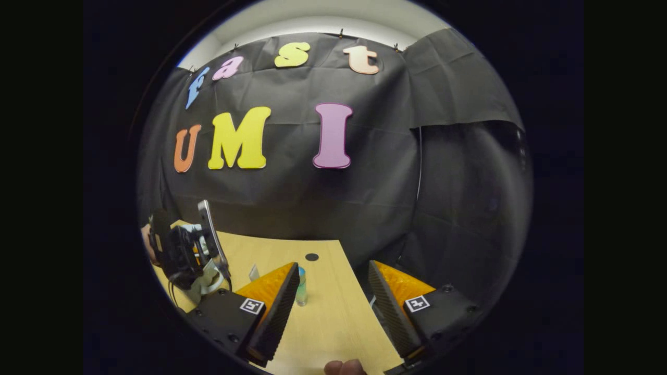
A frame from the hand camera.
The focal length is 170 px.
- the table at [334, 317] depth (from camera) (centimetres): 37.4
- depth of the spot at [285, 199] (centimetres): 76.0
- the spot at [425, 151] depth (from camera) (centimetres): 76.9
- the spot at [291, 237] depth (centimetres): 81.1
- nearest pick (the spot at [427, 302], the spot at [326, 207]): spot at [427, 302]
